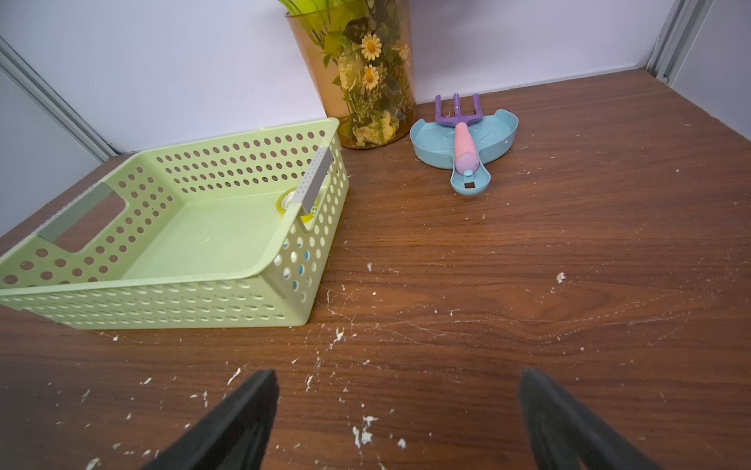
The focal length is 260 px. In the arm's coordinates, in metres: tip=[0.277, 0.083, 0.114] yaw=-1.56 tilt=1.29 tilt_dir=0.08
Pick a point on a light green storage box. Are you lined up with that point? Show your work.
Light green storage box: pixel (202, 258)
Where the gripper would land, going straight down: (431, 452)
Offset right in the image ≈ -0.262 m
Offset up in the image ≈ 0.185 m
Image right, in the arm's axes = (cos(yaw), sin(yaw)) = (cos(-1.56), sin(-1.56)) = (0.011, -1.000)
Image up, in the arm's axes = (-sin(yaw), cos(yaw)) = (1.000, 0.011)
Move = offset right · image right + offset up · image up = -0.262 · (0.011, -1.000) + 0.185 · (1.000, 0.011) = (0.182, 0.264) m
New position = tip + move = (0.277, 0.083) + (0.182, 0.264) = (0.459, 0.347) m
Distance to move = √(0.182² + 0.264²) = 0.321 m
Lined up (within 0.02 m)? 0.321 ≥ 0.02, so no
